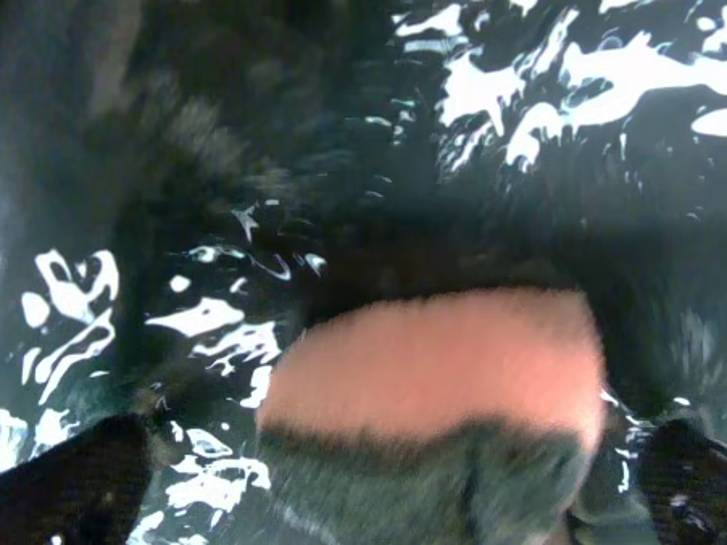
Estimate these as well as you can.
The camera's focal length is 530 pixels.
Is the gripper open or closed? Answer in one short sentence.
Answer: The gripper is open.
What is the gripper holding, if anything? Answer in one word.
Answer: Nothing
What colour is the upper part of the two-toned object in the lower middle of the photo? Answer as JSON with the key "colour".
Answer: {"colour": "pink"}
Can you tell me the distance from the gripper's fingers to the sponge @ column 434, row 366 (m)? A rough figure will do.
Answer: The Euclidean distance from the gripper fingertips to the sponge @ column 434, row 366 is 0.03 m.
